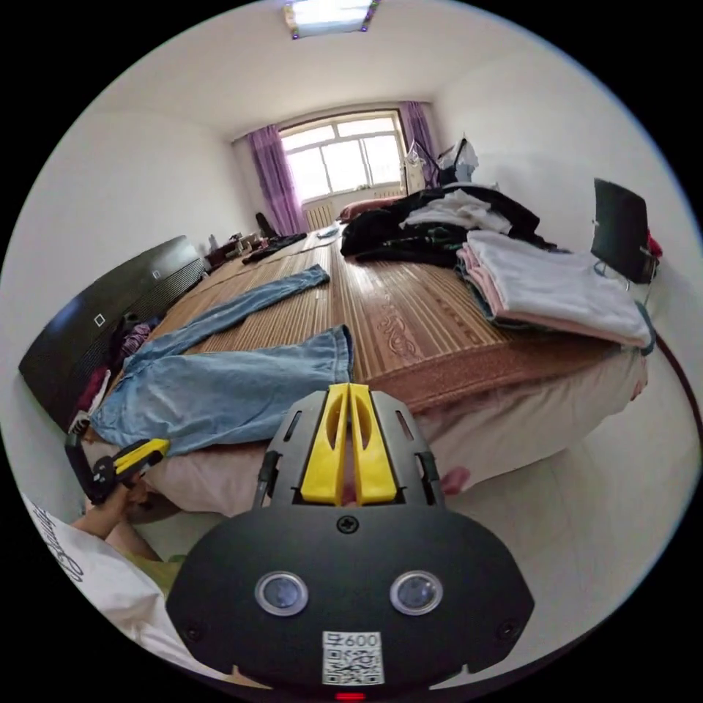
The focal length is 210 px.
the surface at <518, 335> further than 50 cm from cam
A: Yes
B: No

B

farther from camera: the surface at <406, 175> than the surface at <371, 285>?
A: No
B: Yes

B

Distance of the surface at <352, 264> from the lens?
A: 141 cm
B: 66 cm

B

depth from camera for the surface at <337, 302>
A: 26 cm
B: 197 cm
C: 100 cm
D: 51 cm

D

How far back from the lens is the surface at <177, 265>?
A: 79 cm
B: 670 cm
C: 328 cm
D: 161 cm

D

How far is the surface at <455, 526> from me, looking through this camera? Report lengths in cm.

4 cm

